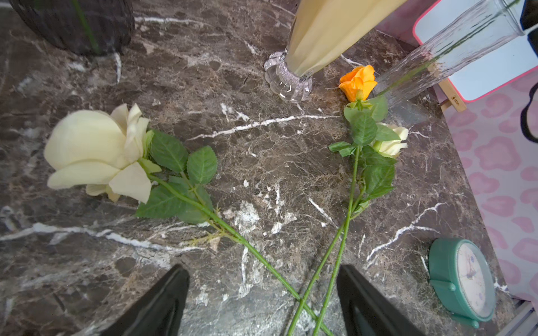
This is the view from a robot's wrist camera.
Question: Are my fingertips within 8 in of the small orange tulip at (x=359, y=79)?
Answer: no

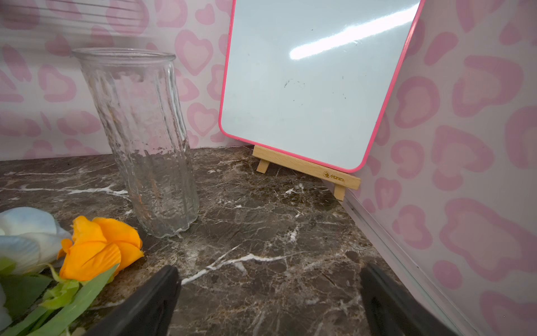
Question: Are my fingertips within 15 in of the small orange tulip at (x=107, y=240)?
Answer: yes

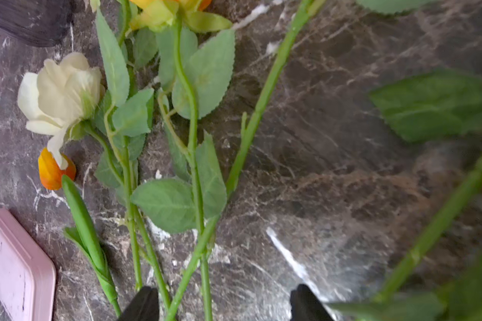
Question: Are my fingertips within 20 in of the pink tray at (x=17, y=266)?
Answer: yes

